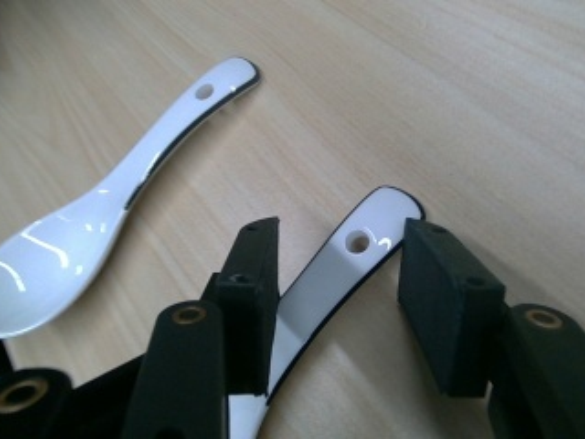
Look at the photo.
The z-distance from the camera to the spot at (154, 143) is 14.3 cm.
Depth comparison of the spot at (351, 359) and the spot at (423, 266): the farther is the spot at (351, 359).
The camera depth at the spot at (46, 169) is 18.5 cm.
In camera coordinates, the spot at (101, 220) has a depth of 14.6 cm.
In camera coordinates, the spot at (298, 225) has a depth of 12.7 cm.
The distance from the camera to the spot at (297, 114) is 13.7 cm.
The segment joining the spot at (154, 143) and the spot at (298, 225) has a length of 6.1 cm.
